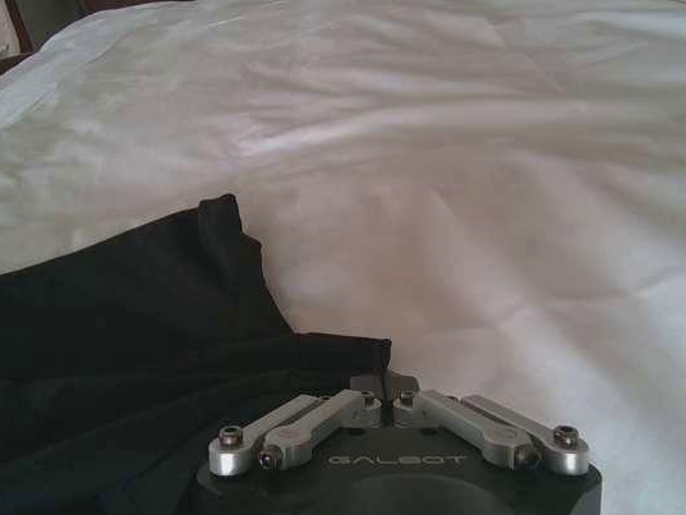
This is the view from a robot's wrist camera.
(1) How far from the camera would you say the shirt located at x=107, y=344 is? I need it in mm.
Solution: 289 mm.
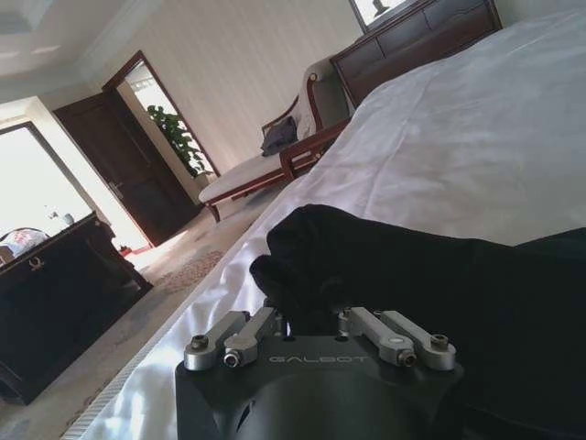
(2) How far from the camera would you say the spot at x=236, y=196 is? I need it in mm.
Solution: 4391 mm.
